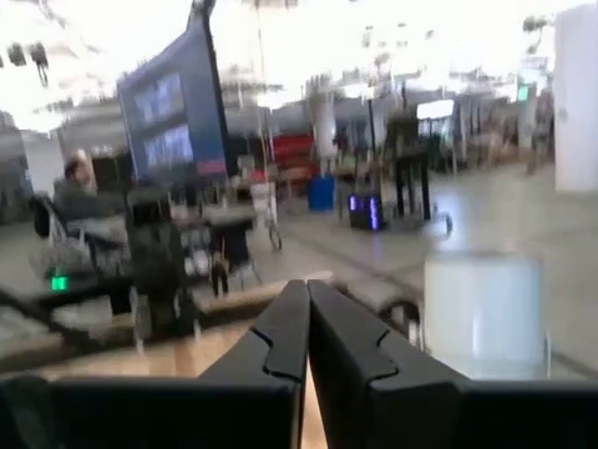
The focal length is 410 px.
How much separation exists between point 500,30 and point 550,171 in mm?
2029

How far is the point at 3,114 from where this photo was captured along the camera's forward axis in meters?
4.241

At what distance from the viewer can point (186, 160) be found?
1.196m

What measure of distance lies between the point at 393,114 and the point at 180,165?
160.01 inches

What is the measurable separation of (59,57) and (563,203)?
6.270 m

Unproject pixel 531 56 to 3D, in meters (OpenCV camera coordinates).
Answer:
(3.064, -2.220, 5.565)

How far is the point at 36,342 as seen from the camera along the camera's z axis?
0.762 metres

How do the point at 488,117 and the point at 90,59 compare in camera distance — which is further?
the point at 488,117

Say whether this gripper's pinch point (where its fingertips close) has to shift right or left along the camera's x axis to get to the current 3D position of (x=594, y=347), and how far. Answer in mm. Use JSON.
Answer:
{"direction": "right", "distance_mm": 1517}

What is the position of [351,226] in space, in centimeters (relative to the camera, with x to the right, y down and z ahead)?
(66.8, 2.4, 527.0)

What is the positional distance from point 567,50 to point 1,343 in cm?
614.4

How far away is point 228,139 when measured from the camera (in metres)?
1.065

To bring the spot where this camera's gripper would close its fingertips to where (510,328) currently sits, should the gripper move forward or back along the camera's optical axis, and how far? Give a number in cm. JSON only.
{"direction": "forward", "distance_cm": 25.5}

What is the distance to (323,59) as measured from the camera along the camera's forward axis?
5.316 metres

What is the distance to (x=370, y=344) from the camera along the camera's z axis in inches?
2.71

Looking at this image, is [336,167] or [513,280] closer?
[513,280]

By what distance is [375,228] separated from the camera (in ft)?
16.354

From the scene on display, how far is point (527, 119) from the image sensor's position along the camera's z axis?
577.1 centimetres

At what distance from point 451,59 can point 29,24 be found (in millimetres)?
5117

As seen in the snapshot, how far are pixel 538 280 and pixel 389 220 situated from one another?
16.488 feet

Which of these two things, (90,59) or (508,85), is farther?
(508,85)

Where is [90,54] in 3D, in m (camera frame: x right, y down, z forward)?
(-2.341, -1.908, 4.351)

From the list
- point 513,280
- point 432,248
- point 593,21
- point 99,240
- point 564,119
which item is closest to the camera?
point 513,280

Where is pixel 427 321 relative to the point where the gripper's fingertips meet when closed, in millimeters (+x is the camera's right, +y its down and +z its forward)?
(126, 78, 304)

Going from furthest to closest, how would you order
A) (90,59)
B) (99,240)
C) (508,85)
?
(508,85)
(90,59)
(99,240)

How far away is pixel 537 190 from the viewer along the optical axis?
571.2 cm

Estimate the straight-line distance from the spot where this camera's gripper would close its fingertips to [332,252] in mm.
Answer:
4264
